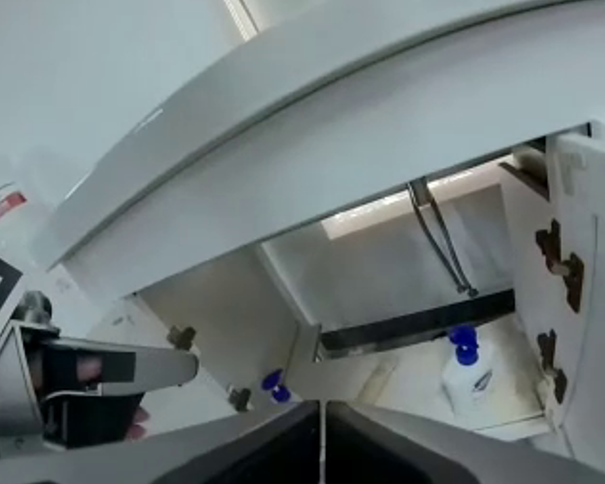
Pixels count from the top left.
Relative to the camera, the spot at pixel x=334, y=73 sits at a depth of 180 mm.
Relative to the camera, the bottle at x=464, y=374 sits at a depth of 350 mm.
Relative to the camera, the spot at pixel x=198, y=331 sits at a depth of 503 mm.
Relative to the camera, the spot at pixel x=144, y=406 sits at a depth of 355 mm.
